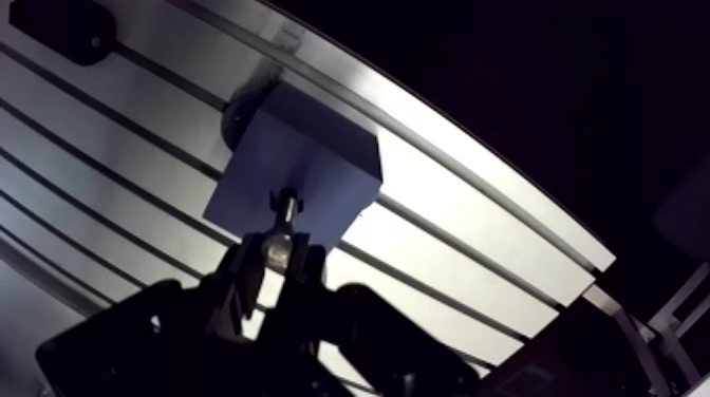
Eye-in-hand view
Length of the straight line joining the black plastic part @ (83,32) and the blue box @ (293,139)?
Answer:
18.3 cm.
